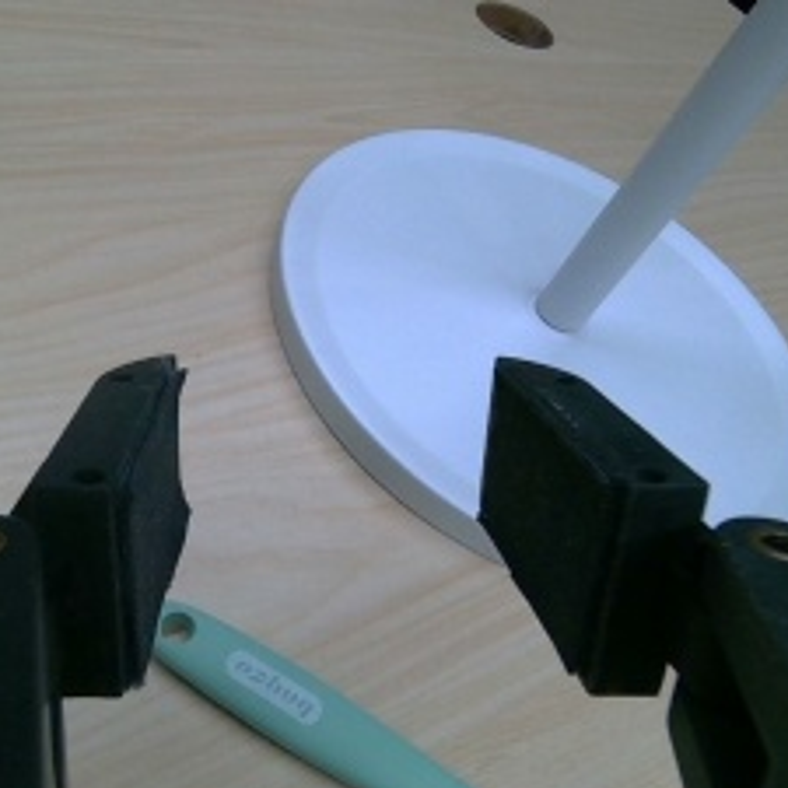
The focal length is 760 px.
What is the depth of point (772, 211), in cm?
39.3
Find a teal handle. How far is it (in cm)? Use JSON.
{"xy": [239, 674], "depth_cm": 17.4}
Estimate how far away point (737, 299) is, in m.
0.311
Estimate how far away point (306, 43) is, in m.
0.365
